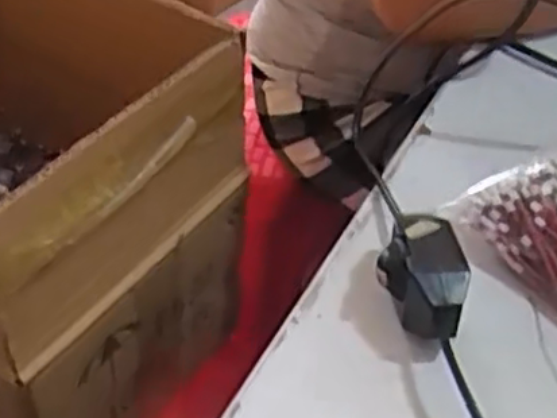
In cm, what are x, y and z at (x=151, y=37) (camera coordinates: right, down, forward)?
(-9.5, -12.8, 62.6)

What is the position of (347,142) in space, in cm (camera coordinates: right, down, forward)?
(5.8, -5.8, 74.2)

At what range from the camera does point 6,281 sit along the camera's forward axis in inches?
17.02

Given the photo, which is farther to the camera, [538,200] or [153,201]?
[153,201]

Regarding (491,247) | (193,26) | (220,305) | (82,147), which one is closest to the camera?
(491,247)

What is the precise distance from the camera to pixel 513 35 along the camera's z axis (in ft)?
1.642

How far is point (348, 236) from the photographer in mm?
405

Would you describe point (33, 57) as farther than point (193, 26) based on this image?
Yes

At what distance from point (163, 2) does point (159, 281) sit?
19.0cm

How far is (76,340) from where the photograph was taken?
50.4 cm

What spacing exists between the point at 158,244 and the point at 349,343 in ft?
0.722

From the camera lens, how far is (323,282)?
1.253 feet

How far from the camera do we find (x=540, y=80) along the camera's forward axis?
0.476 metres

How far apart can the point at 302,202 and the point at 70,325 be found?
1.228 ft

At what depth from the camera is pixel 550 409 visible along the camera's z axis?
0.346 metres

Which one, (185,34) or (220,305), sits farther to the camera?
(220,305)

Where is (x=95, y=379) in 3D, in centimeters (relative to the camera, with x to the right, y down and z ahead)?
(-11.6, 10.7, 53.6)

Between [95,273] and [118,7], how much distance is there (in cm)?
21.6

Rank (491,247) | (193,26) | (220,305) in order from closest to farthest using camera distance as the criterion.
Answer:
(491,247) → (193,26) → (220,305)

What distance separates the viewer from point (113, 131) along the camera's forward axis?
0.468 metres

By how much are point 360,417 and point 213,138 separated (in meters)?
0.262

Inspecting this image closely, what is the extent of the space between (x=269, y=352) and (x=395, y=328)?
5.5 cm

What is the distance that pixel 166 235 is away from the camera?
0.555 meters
